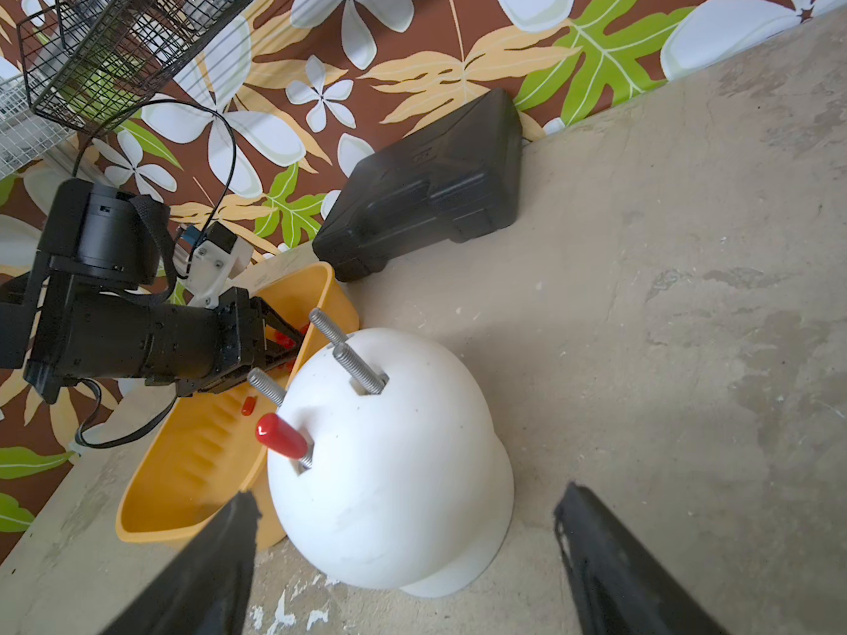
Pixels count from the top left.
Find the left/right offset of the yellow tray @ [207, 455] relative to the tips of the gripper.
Left 192 mm.
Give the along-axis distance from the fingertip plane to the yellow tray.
~218 mm.
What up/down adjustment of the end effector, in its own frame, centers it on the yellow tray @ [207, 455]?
Down 227 mm.
